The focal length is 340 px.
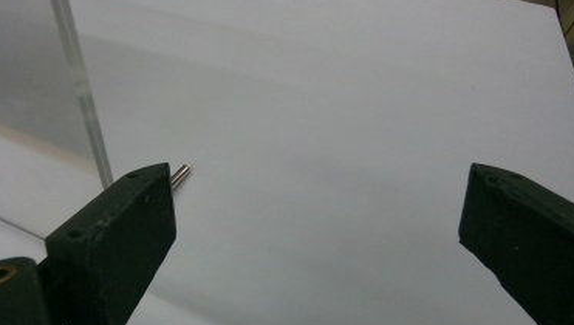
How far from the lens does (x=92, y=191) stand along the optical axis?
0.630 ft

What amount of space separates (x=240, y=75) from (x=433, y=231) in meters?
0.182

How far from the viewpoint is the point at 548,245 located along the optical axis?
0.224 ft

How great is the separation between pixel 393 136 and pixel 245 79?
0.122 metres

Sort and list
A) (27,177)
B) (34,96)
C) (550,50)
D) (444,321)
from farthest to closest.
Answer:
(550,50)
(34,96)
(27,177)
(444,321)

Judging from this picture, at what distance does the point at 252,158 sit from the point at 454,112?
156mm

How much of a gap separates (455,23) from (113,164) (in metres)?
0.344

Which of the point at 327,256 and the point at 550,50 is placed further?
the point at 550,50

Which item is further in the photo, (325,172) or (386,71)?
(386,71)

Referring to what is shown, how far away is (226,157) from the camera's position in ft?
0.700

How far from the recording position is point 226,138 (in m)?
0.223

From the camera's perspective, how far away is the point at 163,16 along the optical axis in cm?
32.9

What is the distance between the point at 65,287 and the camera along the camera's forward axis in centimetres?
6.1

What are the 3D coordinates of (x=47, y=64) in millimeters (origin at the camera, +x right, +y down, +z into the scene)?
(-195, -80, 270)

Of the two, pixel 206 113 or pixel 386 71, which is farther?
pixel 386 71

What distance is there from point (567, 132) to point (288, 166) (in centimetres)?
20.8

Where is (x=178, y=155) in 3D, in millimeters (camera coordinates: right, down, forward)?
(-68, -4, 212)

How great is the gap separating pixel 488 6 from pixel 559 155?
231mm

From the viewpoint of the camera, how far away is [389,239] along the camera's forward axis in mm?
181

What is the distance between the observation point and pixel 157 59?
28.0 centimetres

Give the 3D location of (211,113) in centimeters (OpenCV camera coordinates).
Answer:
(-5.4, -3.5, 23.8)

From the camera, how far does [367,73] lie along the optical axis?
10.98 inches

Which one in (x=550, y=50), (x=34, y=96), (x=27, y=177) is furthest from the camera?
(x=550, y=50)
